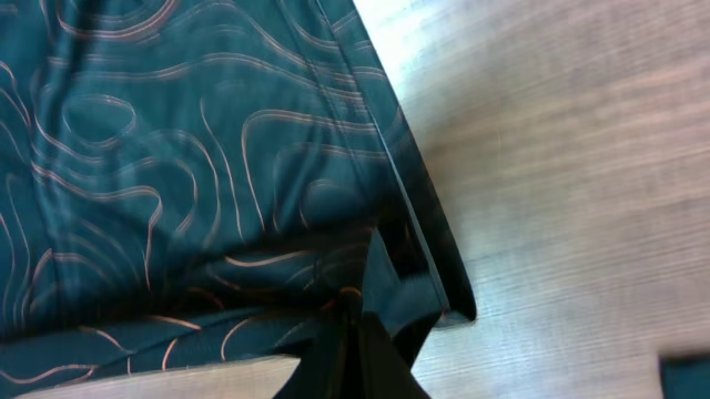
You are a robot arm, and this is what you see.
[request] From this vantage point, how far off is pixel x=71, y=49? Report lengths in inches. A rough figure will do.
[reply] Somewhere near 8in.
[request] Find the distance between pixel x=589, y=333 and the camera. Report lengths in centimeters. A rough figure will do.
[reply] That's 21cm.
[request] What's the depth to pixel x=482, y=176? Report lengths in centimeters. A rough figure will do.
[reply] 19cm or so.
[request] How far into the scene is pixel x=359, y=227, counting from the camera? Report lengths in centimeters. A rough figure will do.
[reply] It's 21cm away.
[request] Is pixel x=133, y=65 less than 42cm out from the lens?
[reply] yep
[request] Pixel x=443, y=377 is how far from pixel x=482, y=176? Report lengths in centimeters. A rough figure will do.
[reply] 14cm
